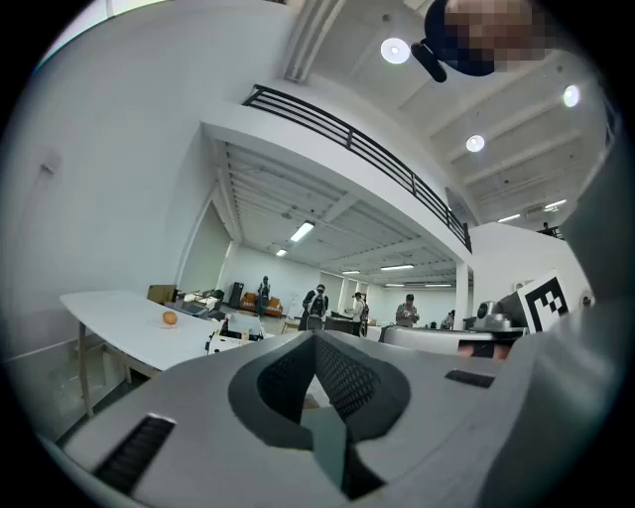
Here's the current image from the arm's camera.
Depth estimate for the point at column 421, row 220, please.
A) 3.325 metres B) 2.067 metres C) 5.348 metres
B
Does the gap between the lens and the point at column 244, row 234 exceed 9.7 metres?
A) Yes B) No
B
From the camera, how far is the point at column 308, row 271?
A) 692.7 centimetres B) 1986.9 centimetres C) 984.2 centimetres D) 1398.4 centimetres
A
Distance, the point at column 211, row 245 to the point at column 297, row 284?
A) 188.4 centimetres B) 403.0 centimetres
B
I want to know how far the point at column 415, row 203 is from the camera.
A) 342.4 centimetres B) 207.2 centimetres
B
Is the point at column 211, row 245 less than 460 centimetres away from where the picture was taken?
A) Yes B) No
A
